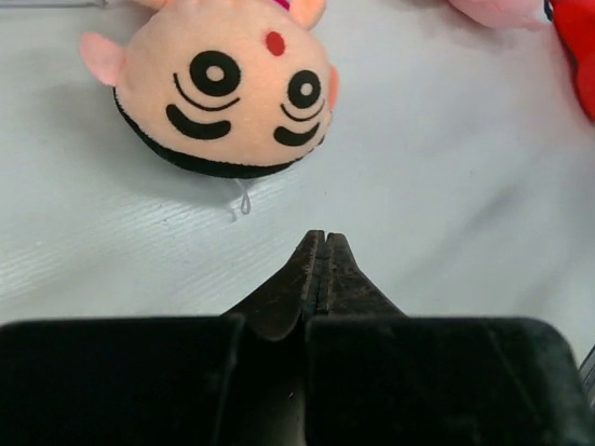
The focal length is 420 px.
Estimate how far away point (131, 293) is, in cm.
23.3
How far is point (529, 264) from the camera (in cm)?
42.9
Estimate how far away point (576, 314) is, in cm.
45.6
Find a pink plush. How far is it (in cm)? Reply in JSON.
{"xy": [224, 83], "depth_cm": 19.4}
